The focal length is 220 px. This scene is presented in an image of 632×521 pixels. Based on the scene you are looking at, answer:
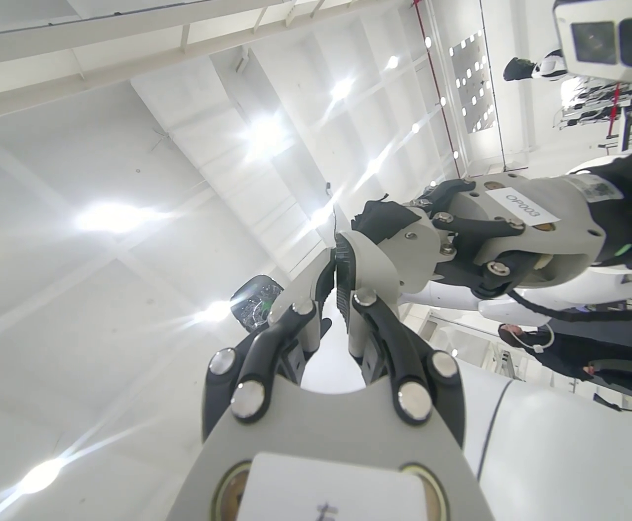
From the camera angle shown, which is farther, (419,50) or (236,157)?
(419,50)

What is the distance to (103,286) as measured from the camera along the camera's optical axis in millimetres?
2237

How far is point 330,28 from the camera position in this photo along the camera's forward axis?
11.532 feet

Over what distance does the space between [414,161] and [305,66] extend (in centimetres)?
312.7

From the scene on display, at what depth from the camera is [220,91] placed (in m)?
2.568

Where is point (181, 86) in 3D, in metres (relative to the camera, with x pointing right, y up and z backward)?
(-1.590, 1.637, -2.286)

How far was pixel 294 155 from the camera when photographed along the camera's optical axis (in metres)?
3.374

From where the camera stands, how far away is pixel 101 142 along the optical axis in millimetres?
2178

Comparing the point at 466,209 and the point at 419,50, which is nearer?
the point at 466,209

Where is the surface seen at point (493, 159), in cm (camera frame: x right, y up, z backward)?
(422.8, 225.0, -587.8)

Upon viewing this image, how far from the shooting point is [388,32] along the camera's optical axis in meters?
4.295

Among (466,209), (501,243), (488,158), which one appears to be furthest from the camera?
(488,158)

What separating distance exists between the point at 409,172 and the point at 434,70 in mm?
2513

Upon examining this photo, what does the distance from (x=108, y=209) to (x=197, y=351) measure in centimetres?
189.0

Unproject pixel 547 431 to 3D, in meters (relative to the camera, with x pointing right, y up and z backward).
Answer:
(0.226, -0.200, -0.233)

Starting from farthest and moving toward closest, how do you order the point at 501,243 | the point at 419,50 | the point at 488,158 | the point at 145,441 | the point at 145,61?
the point at 488,158 > the point at 419,50 > the point at 145,441 > the point at 145,61 > the point at 501,243

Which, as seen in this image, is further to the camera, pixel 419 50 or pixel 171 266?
pixel 419 50

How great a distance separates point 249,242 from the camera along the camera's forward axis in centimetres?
309.2

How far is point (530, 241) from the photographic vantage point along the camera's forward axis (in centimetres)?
12.7

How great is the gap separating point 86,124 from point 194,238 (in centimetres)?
139.6

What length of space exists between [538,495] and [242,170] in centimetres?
319.8

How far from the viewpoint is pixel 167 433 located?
263.3cm

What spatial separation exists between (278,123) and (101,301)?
2921mm
